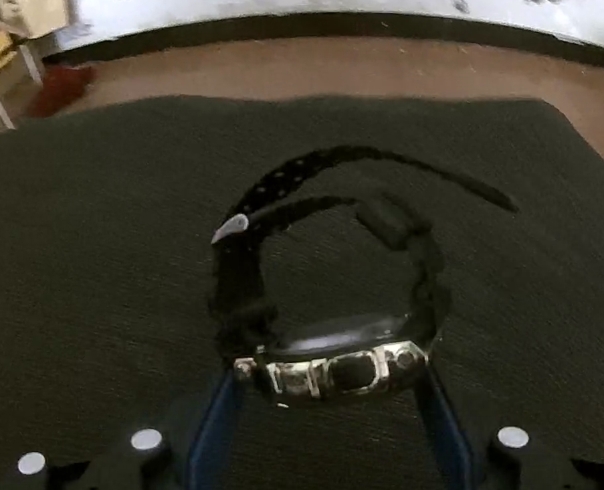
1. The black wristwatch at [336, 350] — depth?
approx. 95 millimetres
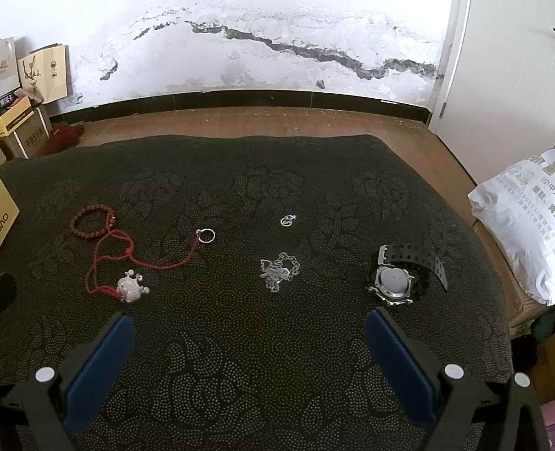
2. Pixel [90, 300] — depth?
approx. 237 millimetres
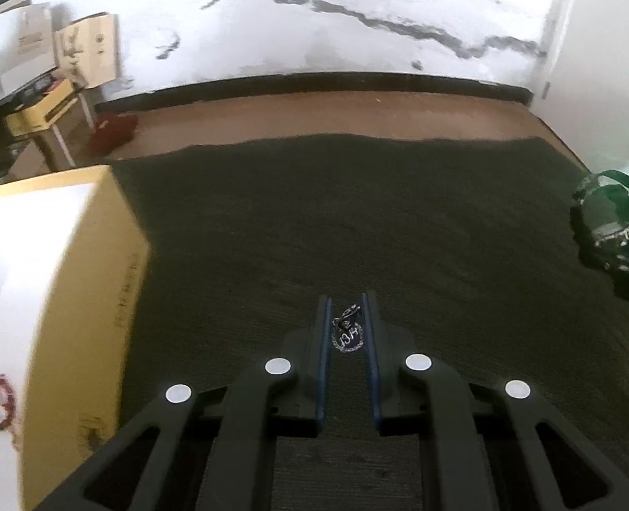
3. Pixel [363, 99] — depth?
approx. 1385 millimetres
